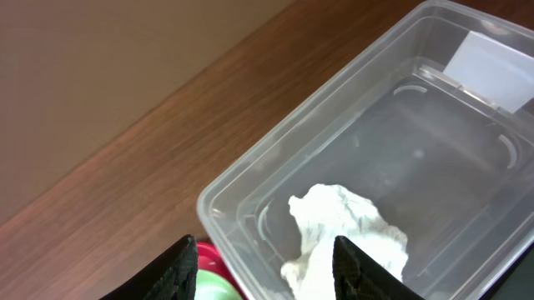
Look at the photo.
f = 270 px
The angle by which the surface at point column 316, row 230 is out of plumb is 69°.
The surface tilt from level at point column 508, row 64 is 85°.
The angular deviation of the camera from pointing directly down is 27°.
